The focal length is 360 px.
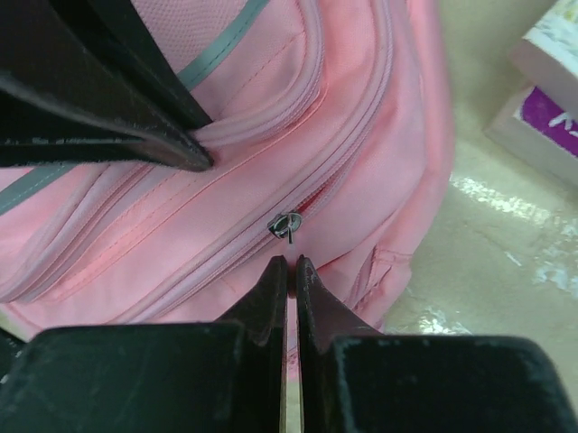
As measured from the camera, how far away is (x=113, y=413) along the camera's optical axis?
2.9cm

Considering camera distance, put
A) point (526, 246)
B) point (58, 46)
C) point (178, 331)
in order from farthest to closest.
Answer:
point (526, 246)
point (58, 46)
point (178, 331)

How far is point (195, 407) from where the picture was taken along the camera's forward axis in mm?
29

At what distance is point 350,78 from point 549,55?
8.3 cm

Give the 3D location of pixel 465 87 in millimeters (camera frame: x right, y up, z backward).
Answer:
(106, 84, -221)

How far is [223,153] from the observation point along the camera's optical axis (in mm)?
146

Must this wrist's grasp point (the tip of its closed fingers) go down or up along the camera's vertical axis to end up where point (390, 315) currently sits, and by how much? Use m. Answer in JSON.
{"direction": "down", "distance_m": 0.045}

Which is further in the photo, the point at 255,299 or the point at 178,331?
the point at 255,299

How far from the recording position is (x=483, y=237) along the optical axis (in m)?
0.225

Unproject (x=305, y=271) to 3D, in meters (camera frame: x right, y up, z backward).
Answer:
(0.003, -0.017, -0.121)

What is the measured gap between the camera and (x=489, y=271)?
22.6cm

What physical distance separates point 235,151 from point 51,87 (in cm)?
7.9

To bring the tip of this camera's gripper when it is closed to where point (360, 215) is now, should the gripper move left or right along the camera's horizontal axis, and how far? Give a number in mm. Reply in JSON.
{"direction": "right", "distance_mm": 29}

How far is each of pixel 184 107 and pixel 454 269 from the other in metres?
0.191

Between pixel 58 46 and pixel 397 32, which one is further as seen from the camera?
pixel 397 32

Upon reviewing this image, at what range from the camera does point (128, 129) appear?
3.94 inches

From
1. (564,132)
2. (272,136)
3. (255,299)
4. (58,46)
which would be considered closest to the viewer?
(58,46)

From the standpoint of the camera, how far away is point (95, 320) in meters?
0.171

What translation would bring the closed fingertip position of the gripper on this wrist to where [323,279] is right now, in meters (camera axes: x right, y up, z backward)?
(0.014, -0.008, -0.011)

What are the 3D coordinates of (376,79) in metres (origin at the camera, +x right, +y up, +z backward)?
(0.032, 0.056, -0.140)

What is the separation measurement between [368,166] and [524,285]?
15.1 centimetres

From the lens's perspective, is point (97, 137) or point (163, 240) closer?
point (97, 137)

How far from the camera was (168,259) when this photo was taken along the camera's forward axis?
0.157 metres

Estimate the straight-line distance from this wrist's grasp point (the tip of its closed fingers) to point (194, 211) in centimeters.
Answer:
4.9

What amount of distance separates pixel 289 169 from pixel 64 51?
84mm

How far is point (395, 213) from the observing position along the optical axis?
0.518 feet

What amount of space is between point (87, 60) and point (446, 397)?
94 mm
